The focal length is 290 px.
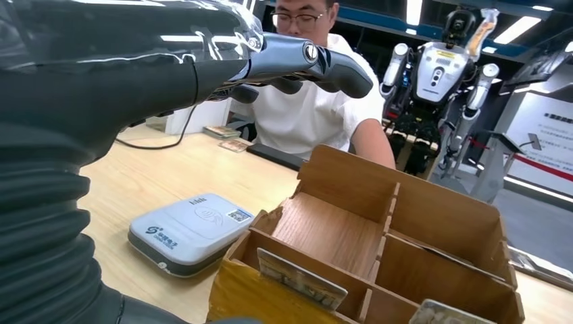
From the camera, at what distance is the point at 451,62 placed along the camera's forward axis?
1851 mm

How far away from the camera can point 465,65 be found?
1.828 meters

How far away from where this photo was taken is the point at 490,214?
274 millimetres

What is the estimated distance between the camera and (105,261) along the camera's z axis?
0.829 feet

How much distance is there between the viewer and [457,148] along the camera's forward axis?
6.509ft

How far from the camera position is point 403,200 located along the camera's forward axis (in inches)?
11.85
